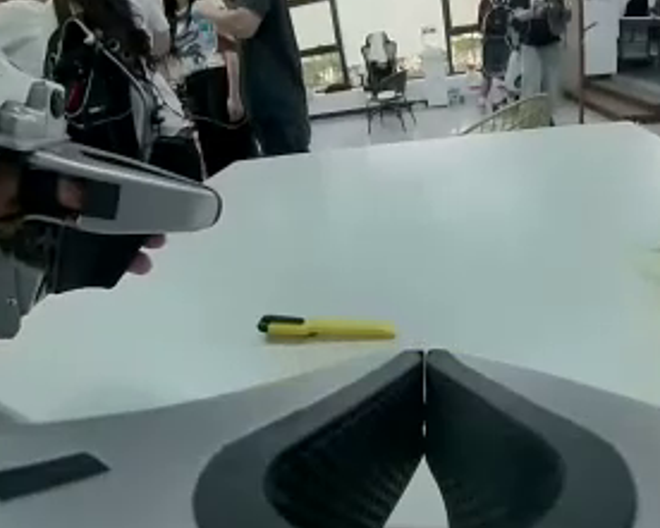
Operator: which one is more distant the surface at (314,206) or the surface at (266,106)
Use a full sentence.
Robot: Of the two, the surface at (314,206) and the surface at (266,106), the farther is the surface at (266,106).
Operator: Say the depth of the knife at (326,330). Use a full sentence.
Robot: Relative to the camera, the knife at (326,330) sits at a depth of 256 millimeters.
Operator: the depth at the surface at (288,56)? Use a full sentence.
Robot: The surface at (288,56) appears at a camera distance of 1266 millimeters.
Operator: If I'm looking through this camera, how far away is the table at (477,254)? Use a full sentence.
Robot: The depth at the table at (477,254) is 291 millimeters.
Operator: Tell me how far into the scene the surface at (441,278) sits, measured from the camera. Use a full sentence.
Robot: The surface at (441,278) lies at roughly 280 millimeters from the camera.
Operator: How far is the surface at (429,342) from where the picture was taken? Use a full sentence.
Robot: In camera coordinates, the surface at (429,342) has a depth of 230 millimeters.
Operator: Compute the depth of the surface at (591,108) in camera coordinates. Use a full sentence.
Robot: Measured from the camera, the surface at (591,108) is 2913 millimeters away.
